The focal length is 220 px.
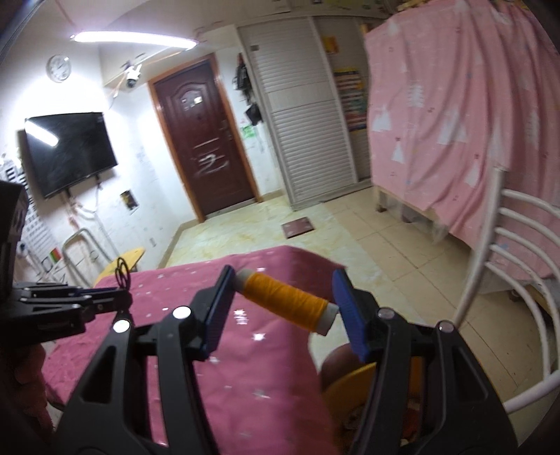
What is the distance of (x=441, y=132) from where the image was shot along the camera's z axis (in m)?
0.860

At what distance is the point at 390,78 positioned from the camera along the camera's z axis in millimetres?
1086

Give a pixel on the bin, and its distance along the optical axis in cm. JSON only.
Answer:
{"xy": [350, 382], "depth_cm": 23.9}

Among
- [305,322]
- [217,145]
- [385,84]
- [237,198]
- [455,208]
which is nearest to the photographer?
[305,322]

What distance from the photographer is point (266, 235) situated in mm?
1979

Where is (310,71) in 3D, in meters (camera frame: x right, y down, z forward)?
(0.258, -1.421, 1.681)

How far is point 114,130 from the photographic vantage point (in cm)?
151.8

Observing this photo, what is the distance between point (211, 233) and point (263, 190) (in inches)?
34.45

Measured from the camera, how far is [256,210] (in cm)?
255.1

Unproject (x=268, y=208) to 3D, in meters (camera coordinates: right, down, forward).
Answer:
(-0.178, -0.154, 2.525)

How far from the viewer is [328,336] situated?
93.4 cm

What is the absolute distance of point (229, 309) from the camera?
9.9 centimetres

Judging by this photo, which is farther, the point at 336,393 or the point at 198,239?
the point at 198,239

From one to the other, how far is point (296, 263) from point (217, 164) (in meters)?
2.486

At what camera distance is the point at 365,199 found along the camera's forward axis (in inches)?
80.57

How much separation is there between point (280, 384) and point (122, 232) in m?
1.854

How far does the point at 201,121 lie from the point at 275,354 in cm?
269.9

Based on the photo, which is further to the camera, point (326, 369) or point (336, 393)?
point (326, 369)
